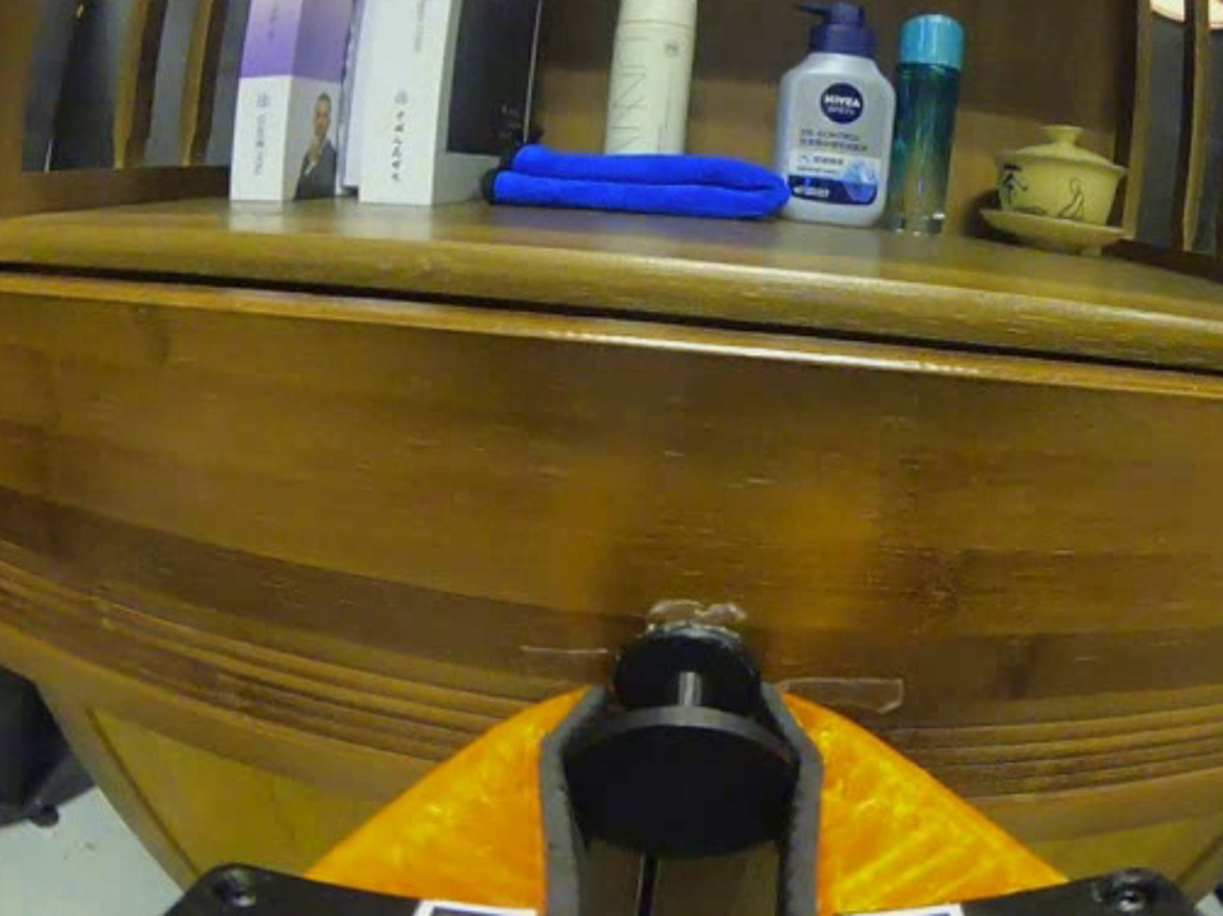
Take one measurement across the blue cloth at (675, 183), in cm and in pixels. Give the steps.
True span ≈ 13.3 cm
Edge pixels: (493, 174), (788, 190)
Span in the image = √((788 − 493)² + (190 − 174)²) = 295 px
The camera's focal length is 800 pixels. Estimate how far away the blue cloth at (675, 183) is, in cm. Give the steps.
Distance from the camera = focal length × true span ÷ span in the image = 800 × 13.3 ÷ 295 = 36.1 cm
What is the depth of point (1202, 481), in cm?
13.5
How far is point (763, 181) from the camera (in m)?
0.352
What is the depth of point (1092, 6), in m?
0.451
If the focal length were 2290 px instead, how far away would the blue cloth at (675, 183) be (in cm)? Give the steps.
Distance from the camera = focal length × true span ÷ span in the image = 2290 × 13.3 ÷ 295 = 103.2 cm
